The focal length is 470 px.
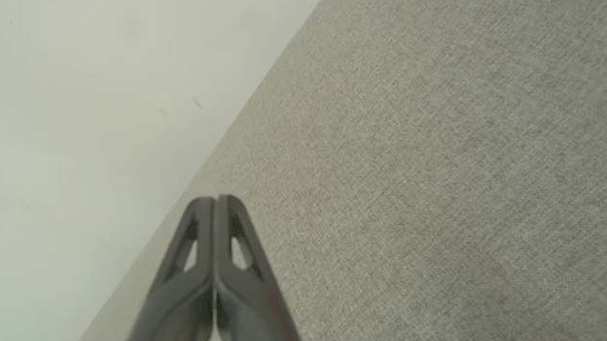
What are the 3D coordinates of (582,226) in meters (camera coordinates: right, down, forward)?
(0.089, 0.018, 0.164)

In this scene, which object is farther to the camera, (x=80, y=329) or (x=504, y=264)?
(x=80, y=329)

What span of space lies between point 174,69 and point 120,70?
2.66 inches

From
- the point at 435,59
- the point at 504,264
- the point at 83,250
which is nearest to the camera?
the point at 504,264

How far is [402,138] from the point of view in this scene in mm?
257

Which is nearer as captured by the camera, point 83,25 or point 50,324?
point 83,25

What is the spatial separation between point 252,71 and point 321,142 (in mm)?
314

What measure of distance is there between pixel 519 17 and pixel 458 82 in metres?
0.037

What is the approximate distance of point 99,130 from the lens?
58.9 centimetres

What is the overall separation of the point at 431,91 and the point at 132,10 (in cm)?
41.5

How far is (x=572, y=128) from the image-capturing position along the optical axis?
18.3 cm

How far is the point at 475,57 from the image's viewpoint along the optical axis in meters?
0.242

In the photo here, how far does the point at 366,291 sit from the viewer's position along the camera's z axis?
220 millimetres

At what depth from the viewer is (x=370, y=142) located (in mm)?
279

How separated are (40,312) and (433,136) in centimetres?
70.7

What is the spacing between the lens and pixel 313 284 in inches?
10.08

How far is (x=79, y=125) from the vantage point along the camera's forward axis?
578 mm

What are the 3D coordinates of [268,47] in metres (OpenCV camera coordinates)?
(-0.047, -0.156, 0.601)

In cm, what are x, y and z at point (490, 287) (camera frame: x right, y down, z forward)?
(6.6, 4.2, 17.6)

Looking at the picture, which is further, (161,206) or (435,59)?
(161,206)

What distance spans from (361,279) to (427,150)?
0.227 ft

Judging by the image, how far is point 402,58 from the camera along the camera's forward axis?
294 mm

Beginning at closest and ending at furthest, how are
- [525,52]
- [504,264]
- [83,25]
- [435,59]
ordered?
1. [504,264]
2. [525,52]
3. [435,59]
4. [83,25]
